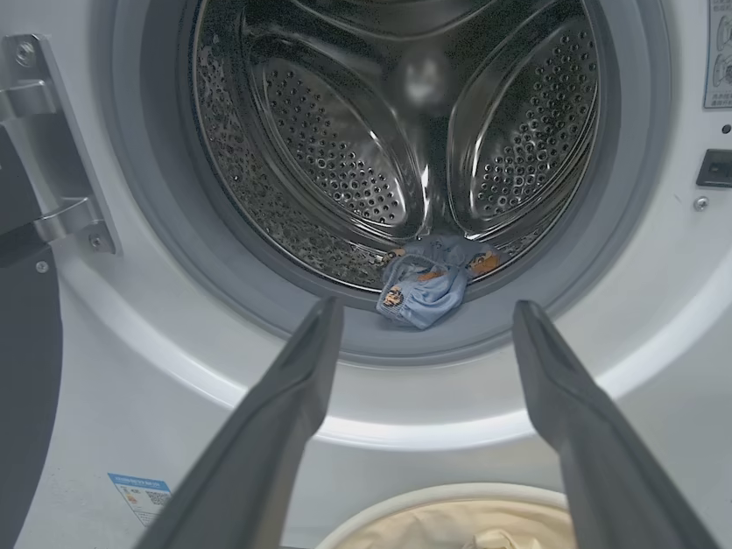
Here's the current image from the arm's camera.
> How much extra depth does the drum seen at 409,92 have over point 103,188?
around 251mm
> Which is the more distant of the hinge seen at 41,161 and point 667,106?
the hinge seen at 41,161
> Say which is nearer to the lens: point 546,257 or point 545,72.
point 546,257
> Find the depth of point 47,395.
around 317mm
